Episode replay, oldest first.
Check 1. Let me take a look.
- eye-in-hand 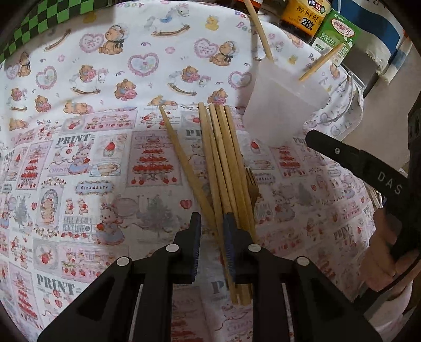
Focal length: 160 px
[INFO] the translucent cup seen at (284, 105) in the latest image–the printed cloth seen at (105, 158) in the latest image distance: 20.0 cm.
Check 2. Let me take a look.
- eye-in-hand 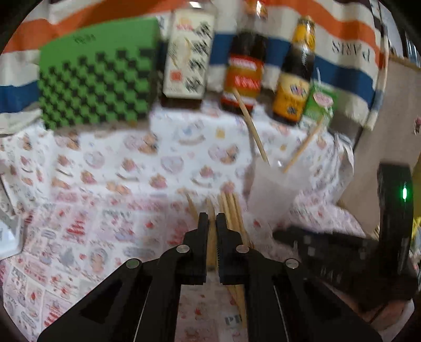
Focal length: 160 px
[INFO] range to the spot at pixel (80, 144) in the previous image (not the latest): 14.3 cm.
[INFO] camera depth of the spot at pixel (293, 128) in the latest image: 27.8 cm.
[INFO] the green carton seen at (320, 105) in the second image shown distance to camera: 26.2 cm.
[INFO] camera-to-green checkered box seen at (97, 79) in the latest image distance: 12.9 cm.
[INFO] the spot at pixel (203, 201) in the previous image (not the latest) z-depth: 14.5 cm.
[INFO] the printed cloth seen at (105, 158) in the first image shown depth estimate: 14.4 cm.
